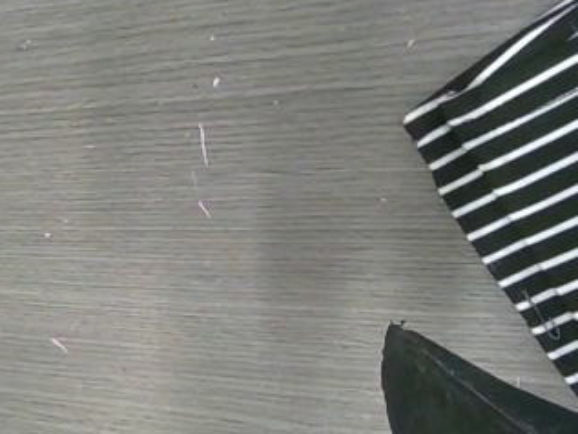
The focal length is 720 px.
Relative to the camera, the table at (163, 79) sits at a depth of 11.6 inches.
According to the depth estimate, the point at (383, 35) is 10.6 inches from the camera.
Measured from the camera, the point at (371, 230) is 10.8 inches away.
